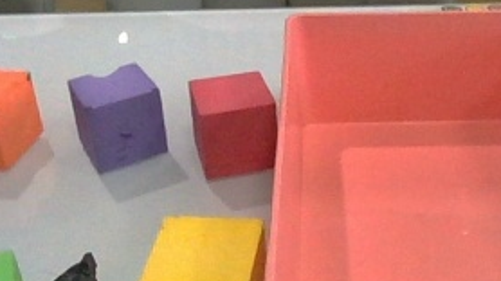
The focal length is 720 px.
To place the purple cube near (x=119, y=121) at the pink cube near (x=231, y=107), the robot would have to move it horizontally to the right in the image.
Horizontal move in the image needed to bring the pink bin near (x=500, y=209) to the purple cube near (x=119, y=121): left.
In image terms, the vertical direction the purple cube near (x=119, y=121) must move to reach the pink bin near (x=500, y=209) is down.
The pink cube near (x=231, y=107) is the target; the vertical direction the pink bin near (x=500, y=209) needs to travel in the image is up.
